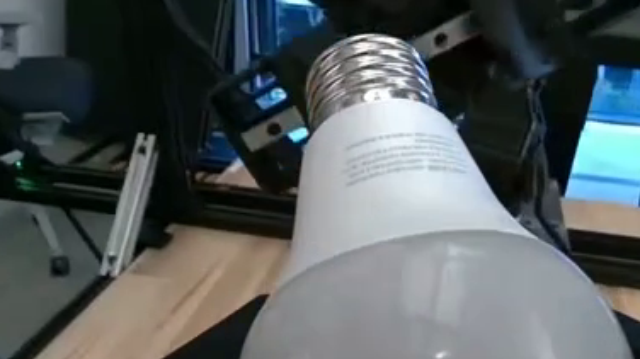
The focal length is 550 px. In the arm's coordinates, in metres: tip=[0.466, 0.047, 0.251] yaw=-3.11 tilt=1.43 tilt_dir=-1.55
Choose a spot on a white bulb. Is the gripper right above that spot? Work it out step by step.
White bulb: at (438, 347)
Where the gripper would land: (424, 316)
Gap right in the picture ≈ -0.004 m
Gap up in the picture ≈ -0.034 m
Picture right, in the arm's axes = (cos(yaw), sin(yaw)) = (cos(-3.11), sin(-3.11)) = (-1.000, -0.032)
Picture up, in the arm's axes = (-sin(yaw), cos(yaw)) = (0.032, -1.000)
Move = gap right × picture right + gap up × picture up = -0.004 × (-1.000, -0.032) + (-0.034) × (0.032, -1.000) = (0.003, 0.034) m
New position = tip + move = (0.466, 0.047) + (0.003, 0.034) = (0.469, 0.081) m
Length of the move = √(0.003² + 0.034²) = 0.034 m
Lined up (within 0.02 m)? 0.034 ≥ 0.02, so no
